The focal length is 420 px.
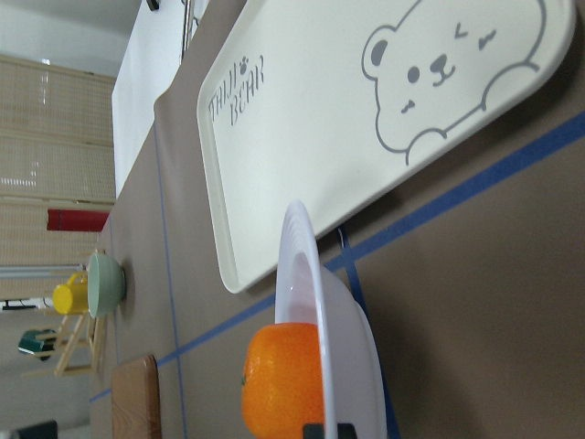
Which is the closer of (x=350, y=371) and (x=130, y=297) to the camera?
(x=350, y=371)

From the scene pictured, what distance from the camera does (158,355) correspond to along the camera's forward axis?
0.682m

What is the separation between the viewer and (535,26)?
200mm

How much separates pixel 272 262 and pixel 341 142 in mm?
130

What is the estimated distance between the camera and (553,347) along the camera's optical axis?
0.191 m

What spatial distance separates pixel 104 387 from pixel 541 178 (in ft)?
3.615

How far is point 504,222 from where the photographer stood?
213 mm

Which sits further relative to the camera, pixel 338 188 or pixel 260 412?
pixel 338 188

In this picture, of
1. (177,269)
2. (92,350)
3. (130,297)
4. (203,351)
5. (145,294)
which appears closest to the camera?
(203,351)

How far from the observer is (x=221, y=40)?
0.519 meters

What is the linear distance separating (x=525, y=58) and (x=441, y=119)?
52 mm

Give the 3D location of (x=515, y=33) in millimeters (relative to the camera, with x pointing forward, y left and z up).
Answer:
(208, -110, 91)

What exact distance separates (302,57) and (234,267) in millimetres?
223

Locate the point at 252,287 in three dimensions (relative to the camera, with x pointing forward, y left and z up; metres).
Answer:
(0.428, 0.041, -0.070)

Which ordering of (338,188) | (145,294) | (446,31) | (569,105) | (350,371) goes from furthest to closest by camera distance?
(145,294)
(338,188)
(446,31)
(569,105)
(350,371)

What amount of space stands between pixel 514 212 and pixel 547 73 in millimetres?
65

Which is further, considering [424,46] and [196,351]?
[196,351]

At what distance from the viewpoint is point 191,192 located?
58.6cm

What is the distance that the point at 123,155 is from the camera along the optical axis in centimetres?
144.6

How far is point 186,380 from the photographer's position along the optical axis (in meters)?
0.573

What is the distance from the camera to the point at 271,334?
0.220 meters

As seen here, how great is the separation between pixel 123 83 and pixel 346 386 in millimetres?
1583

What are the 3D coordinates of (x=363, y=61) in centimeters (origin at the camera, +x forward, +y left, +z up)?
(30.1, -5.0, 11.1)
